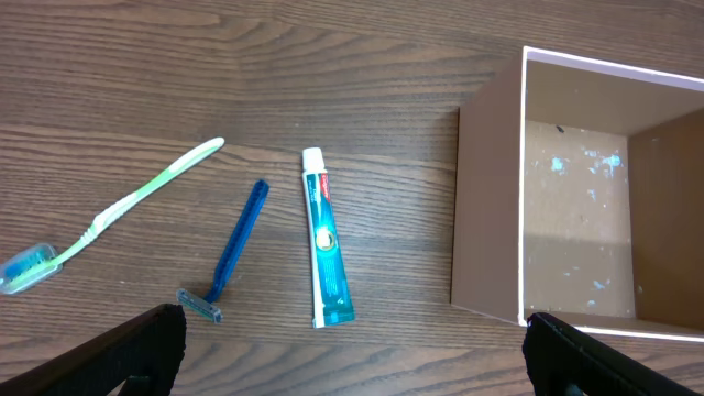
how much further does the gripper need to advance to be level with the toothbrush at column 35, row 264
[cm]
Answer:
Approximately 14.0 cm
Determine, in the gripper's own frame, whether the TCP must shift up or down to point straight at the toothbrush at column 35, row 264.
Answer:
Down
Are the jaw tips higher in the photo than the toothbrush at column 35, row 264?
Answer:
No
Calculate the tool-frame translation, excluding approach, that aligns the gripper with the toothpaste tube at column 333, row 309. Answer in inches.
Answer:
Left by 0.6 in, down by 5.2 in
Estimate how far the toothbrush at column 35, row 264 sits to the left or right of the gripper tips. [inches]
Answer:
Left by 9.1 in
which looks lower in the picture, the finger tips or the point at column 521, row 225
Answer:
The finger tips
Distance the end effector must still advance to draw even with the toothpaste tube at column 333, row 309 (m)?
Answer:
Approximately 0.145 m
